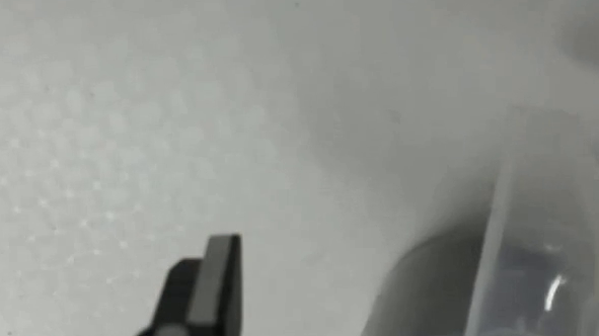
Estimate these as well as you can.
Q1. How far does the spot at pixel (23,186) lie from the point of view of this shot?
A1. I'd estimate 10.6 in.

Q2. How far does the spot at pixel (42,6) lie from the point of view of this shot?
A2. I'd estimate 9.8 in.

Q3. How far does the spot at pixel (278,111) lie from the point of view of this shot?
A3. I'd estimate 9.5 in.

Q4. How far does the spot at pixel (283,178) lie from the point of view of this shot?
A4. I'd estimate 9.8 in.

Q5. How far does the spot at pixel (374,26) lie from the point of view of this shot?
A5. I'd estimate 9.0 in.

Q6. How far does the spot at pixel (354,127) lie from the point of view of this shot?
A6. I'd estimate 9.4 in.

